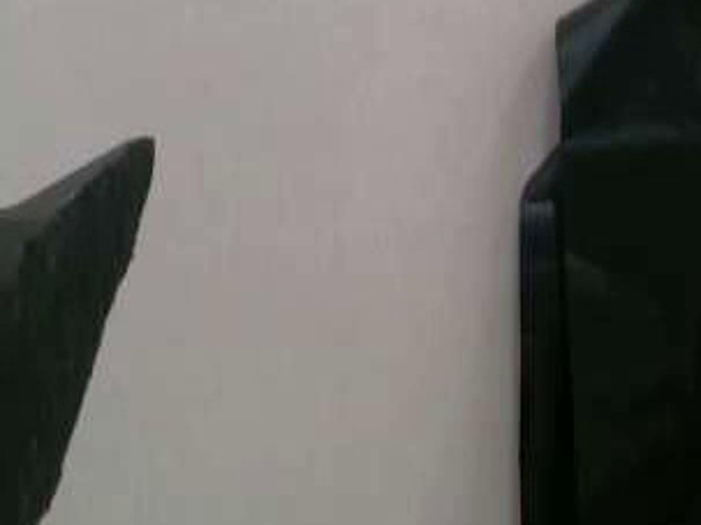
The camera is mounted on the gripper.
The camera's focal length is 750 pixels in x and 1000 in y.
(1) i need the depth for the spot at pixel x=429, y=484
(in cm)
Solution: about 48.2 cm
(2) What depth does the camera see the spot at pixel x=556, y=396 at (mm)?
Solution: about 450 mm
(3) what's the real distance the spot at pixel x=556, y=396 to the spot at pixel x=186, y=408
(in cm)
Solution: about 22.0 cm
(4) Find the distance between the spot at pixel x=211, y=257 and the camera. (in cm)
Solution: about 44.5 cm
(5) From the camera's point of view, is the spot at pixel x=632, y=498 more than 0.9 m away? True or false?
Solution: false
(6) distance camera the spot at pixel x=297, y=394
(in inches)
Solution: about 18.3 in
